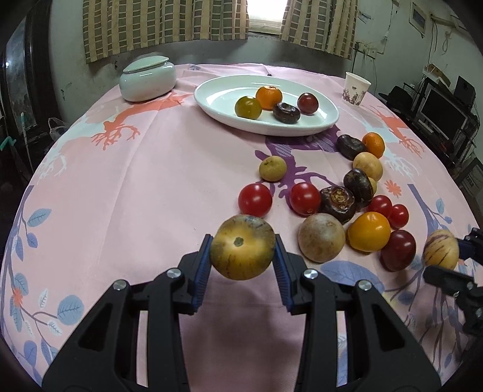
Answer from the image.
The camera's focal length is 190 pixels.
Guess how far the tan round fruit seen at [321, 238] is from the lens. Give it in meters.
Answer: The depth is 0.126 meters.
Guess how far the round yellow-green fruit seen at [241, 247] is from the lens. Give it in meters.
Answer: The depth is 0.096 meters.
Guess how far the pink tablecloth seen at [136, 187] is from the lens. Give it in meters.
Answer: The depth is 0.175 meters.
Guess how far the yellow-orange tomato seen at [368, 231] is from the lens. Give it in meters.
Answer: The depth is 0.130 meters.
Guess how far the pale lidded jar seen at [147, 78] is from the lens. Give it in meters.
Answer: The depth is 0.292 meters.
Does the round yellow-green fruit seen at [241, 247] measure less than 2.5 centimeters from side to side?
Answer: no
